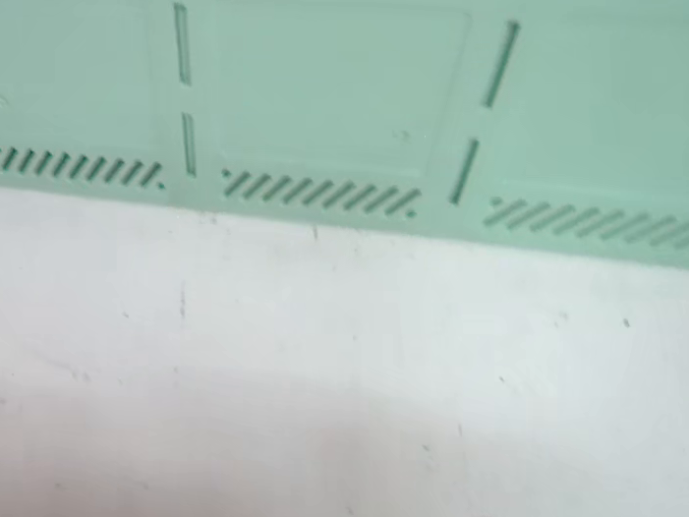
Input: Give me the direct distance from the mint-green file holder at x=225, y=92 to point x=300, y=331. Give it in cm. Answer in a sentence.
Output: My estimate is 6.9 cm.
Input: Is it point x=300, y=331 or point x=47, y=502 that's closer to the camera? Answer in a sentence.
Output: Point x=47, y=502 is nearer.
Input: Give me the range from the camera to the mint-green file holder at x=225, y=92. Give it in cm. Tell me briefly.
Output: 17.9 cm or so.
